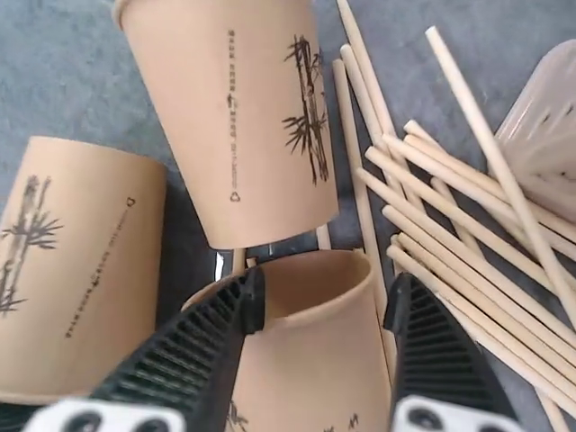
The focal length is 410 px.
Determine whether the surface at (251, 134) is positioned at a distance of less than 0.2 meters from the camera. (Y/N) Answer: Y
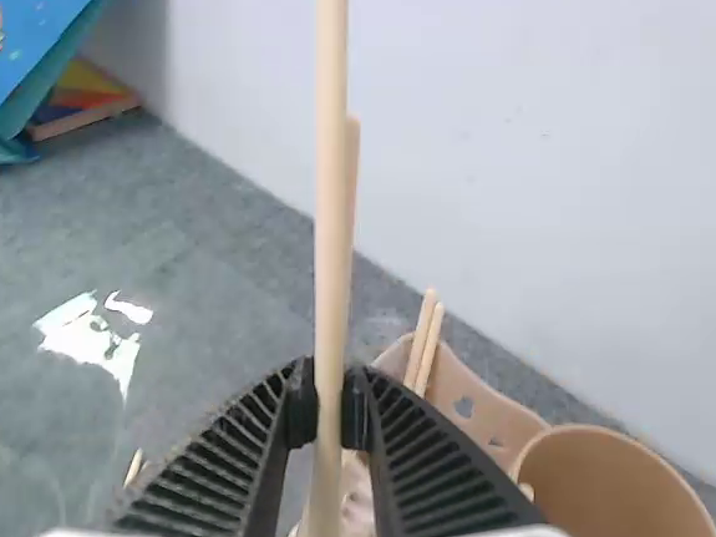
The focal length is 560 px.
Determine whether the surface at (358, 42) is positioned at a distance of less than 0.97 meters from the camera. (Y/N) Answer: Y
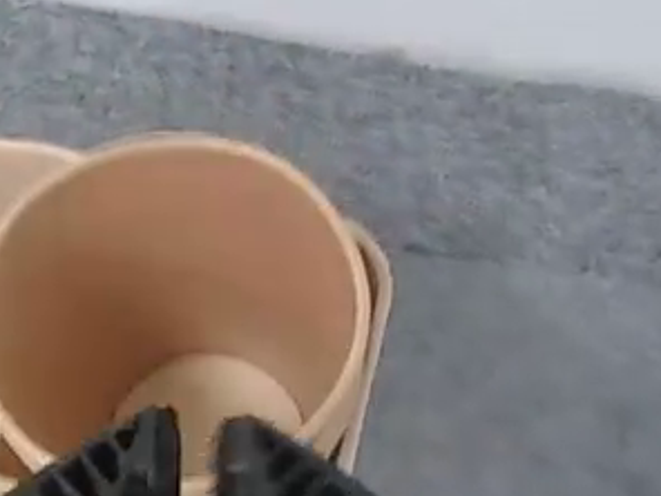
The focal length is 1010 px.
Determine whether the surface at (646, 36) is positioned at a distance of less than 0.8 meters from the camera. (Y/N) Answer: Y
